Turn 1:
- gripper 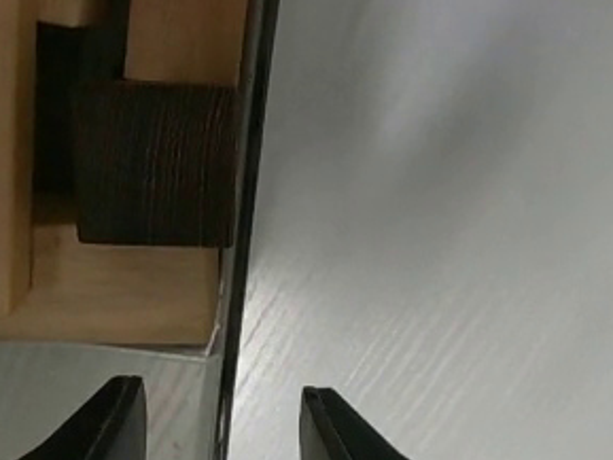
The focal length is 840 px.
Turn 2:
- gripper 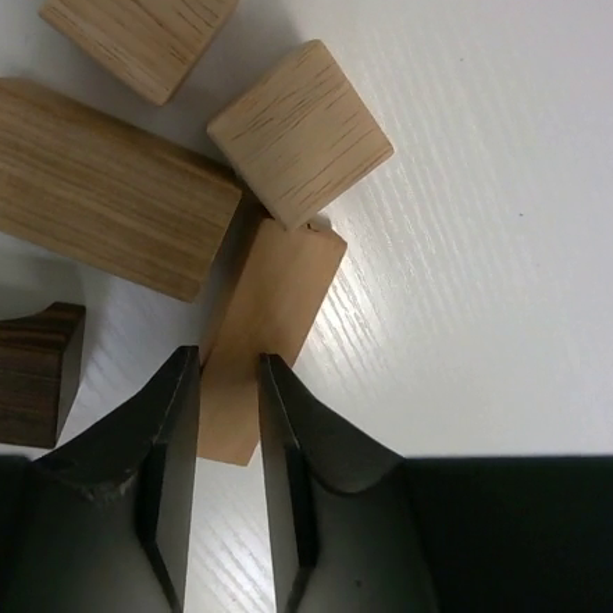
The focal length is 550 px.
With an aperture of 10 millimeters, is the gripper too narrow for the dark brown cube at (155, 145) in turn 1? Yes.
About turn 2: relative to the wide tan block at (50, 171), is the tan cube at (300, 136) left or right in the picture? right
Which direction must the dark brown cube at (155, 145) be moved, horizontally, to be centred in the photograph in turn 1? right
